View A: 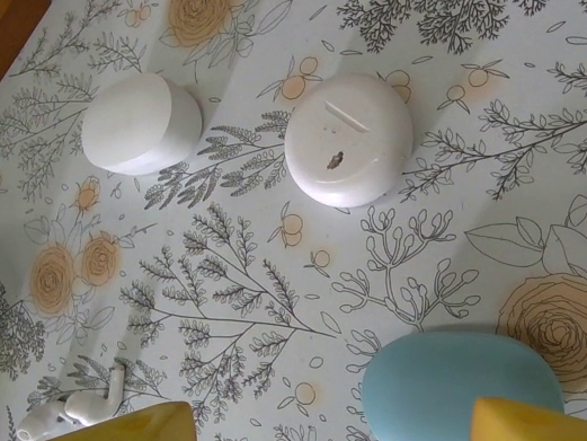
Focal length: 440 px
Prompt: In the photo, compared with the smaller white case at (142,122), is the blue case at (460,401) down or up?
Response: Down.

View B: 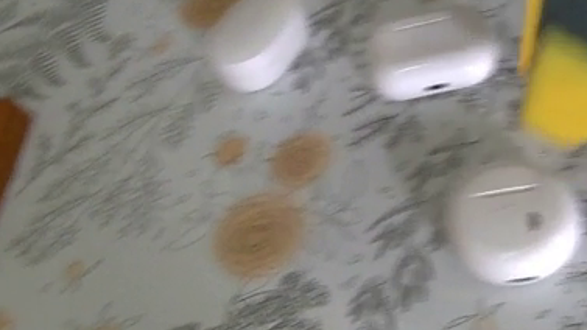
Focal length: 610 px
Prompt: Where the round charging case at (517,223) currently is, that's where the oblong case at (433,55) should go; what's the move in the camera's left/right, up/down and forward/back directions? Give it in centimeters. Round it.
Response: Right: 2 cm, then down: 7 cm, then back: 5 cm.

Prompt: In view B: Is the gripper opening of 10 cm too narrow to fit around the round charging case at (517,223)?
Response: No.

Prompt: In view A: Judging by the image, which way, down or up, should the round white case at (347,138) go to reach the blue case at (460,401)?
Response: Down.

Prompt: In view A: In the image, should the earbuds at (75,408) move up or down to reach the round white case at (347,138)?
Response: Up.

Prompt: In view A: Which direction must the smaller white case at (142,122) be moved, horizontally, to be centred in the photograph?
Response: Right.

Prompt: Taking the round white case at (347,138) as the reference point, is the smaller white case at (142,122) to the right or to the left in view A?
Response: Left.

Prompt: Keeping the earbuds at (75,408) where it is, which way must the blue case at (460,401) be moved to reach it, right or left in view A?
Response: Left.

